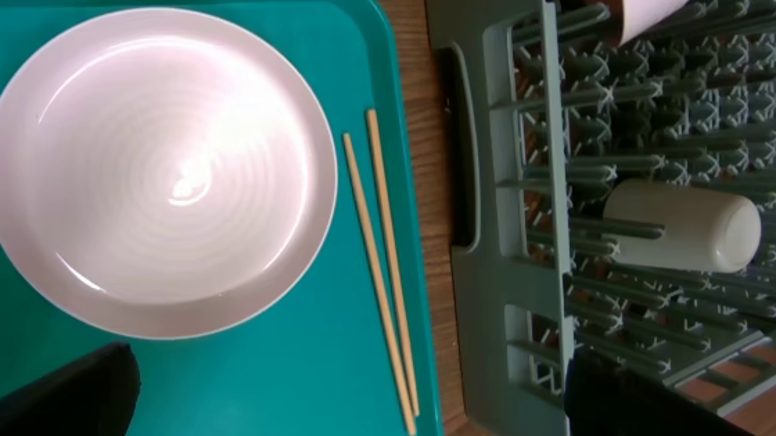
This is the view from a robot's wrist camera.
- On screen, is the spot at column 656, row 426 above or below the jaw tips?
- The spot at column 656, row 426 appears below the jaw tips in the image.
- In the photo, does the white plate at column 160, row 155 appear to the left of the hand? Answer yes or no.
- yes
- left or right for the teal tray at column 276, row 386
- The teal tray? left.
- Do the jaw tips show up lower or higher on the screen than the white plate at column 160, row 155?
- In the frame, the jaw tips appear lower than the white plate at column 160, row 155.
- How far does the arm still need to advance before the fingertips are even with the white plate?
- Roughly 17.6 centimeters ahead of the tips.
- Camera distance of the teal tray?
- 30.6 centimeters, roughly.
